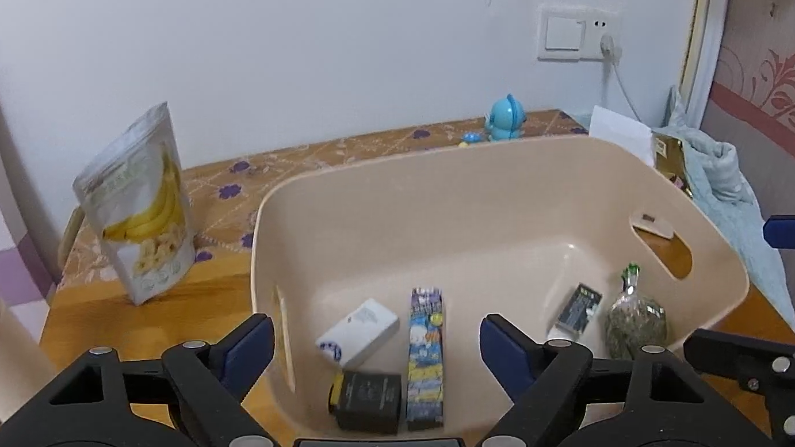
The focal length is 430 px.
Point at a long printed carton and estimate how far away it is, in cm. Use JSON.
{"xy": [426, 355], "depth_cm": 28.3}
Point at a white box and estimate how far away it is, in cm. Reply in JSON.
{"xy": [357, 338], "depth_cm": 30.8}
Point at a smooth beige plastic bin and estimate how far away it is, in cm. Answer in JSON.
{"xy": [495, 187], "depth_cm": 34.3}
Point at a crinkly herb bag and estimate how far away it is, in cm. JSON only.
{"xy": [634, 329], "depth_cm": 28.4}
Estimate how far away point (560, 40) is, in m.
0.58
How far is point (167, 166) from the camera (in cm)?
35.7
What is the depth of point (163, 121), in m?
0.35
